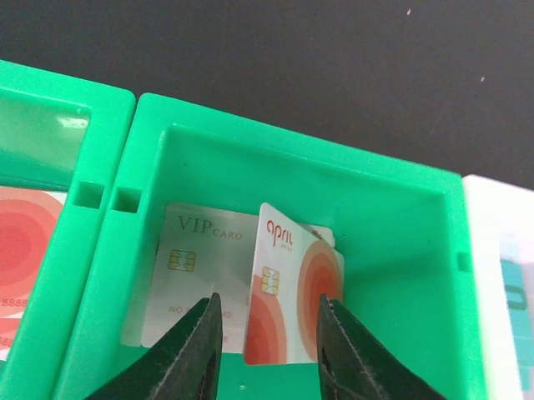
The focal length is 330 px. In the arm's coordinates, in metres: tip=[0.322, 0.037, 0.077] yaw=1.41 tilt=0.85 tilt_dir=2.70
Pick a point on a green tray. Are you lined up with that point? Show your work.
Green tray: pixel (394, 212)
Where the gripper would land, going straight down: (258, 316)
Gap right in the picture ≈ 0.061 m
Gap up in the picture ≈ 0.044 m
Picture right, in the arm's axes = (cos(yaw), sin(yaw)) = (cos(1.41), sin(1.41)) = (0.160, 0.987)
Picture up, in the arm's axes = (-sin(yaw), cos(yaw)) = (-0.987, 0.160)
Move = gap right · picture right + gap up · picture up = 0.061 · (0.160, 0.987) + 0.044 · (-0.987, 0.160) = (-0.034, 0.067) m
Target = tip + move = (0.322, 0.037) + (-0.034, 0.067) = (0.288, 0.104) m
Length of the move = √((-0.034)² + 0.067²) = 0.075 m
Lined up (within 0.02 m)? 0.075 ≥ 0.02, so no
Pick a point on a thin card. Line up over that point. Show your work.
Thin card: pixel (297, 267)
Where the gripper would land, going straight down: (258, 316)
Gap right in the picture ≈ 0.021 m
Gap up in the picture ≈ 0.021 m
Picture right, in the arm's axes = (cos(yaw), sin(yaw)) = (cos(1.41), sin(1.41)) = (0.160, 0.987)
Picture up, in the arm's axes = (-sin(yaw), cos(yaw)) = (-0.987, 0.160)
Move = gap right · picture right + gap up · picture up = 0.021 · (0.160, 0.987) + 0.021 · (-0.987, 0.160) = (-0.017, 0.024) m
Target = tip + move = (0.322, 0.037) + (-0.017, 0.024) = (0.305, 0.061) m
Length of the move = √((-0.017)² + 0.024²) = 0.029 m
Lined up to begin with (within 0.02 m)? 0.029 ≥ 0.02, so no
